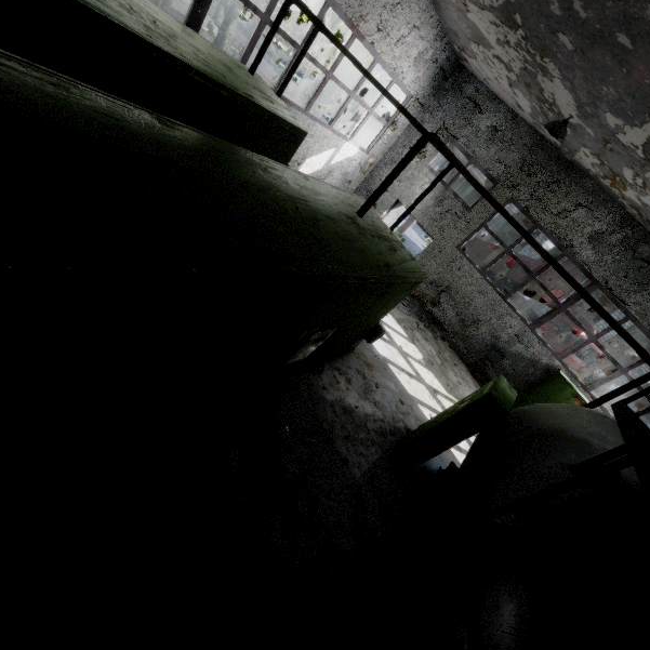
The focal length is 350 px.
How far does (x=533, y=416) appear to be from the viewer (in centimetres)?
603

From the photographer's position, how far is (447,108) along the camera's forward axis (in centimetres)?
1287

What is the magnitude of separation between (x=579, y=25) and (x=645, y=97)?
149 cm

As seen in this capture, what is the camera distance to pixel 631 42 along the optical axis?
4.50 metres

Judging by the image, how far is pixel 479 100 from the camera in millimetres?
12225

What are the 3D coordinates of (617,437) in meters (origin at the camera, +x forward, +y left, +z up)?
(5.17, -4.46, -1.72)

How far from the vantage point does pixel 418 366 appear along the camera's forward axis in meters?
10.6

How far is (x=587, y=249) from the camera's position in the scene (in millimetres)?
10937

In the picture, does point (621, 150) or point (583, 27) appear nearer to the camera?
point (583, 27)

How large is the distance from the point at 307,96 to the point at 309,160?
2485 centimetres

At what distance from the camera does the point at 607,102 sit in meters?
6.20

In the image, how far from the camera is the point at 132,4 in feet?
16.4

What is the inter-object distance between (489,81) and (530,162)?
300 cm

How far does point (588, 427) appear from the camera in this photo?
17.6 ft

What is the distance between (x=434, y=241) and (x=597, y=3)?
9.32 meters

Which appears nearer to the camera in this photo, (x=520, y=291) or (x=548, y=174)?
(x=548, y=174)

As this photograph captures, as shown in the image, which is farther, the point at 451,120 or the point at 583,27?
the point at 451,120

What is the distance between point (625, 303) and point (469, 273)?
4.76 m

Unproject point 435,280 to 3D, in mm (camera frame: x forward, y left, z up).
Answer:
(13828, -4465, 1776)

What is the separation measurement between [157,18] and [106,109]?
4.01 metres

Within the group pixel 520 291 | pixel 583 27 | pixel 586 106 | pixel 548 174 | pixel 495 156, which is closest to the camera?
pixel 583 27

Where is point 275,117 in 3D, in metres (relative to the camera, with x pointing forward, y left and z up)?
(6.40, 0.91, 3.83)

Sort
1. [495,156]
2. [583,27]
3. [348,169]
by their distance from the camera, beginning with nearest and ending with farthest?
[583,27] → [495,156] → [348,169]
